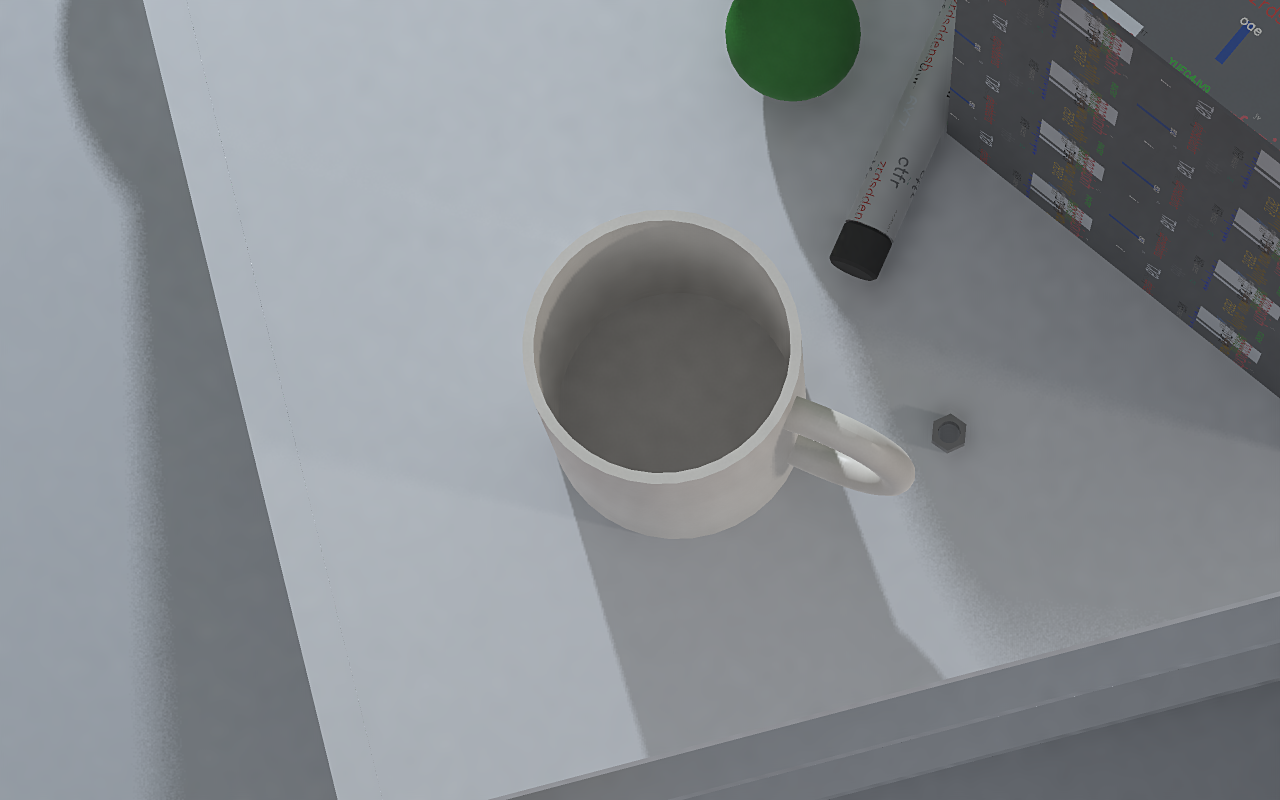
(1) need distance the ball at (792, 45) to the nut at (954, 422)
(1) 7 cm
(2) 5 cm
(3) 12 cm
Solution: (3)
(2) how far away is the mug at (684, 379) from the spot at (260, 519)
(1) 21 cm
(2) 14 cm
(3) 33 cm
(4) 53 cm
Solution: (3)
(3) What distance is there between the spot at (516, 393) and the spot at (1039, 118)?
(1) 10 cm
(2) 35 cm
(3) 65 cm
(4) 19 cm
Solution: (4)
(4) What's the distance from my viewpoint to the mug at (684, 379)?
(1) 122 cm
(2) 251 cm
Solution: (1)
